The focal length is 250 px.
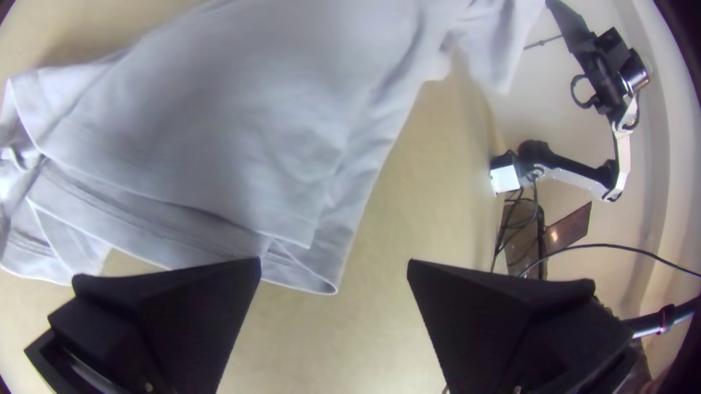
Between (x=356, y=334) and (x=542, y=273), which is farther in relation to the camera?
(x=542, y=273)

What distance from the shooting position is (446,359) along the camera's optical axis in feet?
0.229

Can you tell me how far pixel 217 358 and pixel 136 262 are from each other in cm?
7.0

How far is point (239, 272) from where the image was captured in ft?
0.281

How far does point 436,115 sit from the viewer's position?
1.042 ft

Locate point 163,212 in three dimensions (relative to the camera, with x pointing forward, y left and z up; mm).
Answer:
(104, 83, -5)

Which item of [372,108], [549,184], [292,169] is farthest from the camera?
[549,184]

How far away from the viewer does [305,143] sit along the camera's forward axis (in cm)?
15.6

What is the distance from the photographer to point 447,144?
32.3 cm

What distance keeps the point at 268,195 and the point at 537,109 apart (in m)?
1.443

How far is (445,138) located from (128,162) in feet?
1.155

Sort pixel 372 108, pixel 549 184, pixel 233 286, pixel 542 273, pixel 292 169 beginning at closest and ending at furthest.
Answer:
pixel 233 286, pixel 292 169, pixel 372 108, pixel 542 273, pixel 549 184

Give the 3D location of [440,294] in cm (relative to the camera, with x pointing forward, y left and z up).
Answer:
(7.8, -3.8, -3.2)

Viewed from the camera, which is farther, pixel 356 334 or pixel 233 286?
pixel 356 334

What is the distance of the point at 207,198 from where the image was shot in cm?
11.8

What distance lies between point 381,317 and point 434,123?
0.818ft

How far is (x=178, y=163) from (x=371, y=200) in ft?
0.478

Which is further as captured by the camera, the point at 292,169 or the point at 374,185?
the point at 374,185

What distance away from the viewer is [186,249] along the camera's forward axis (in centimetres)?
10.8

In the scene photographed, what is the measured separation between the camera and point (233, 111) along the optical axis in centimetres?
12.9

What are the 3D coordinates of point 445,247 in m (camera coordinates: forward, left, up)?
(0.273, -0.132, -0.054)

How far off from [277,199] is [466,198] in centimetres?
30.3

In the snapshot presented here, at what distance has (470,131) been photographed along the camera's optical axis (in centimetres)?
41.0
